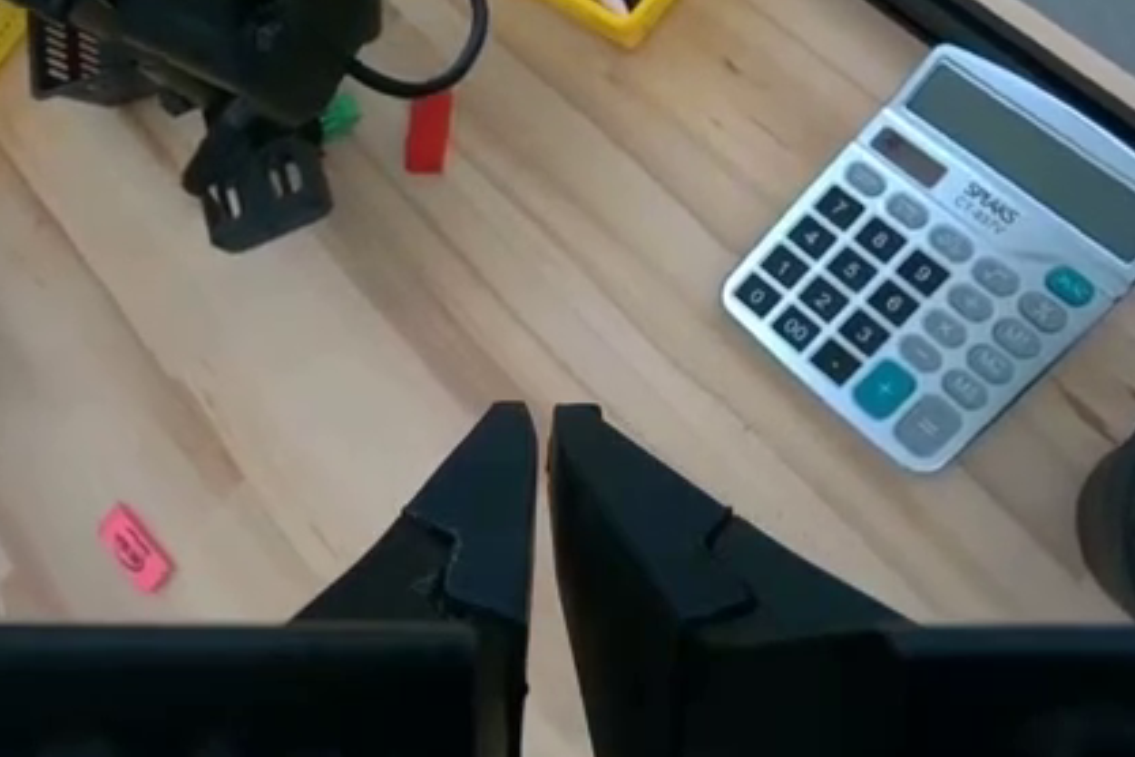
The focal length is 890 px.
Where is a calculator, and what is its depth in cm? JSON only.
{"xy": [989, 221], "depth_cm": 35.9}
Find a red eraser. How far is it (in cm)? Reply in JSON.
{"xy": [129, 540], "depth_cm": 46.8}
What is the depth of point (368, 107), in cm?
48.6
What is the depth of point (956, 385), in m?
0.358
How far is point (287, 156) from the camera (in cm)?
38.7
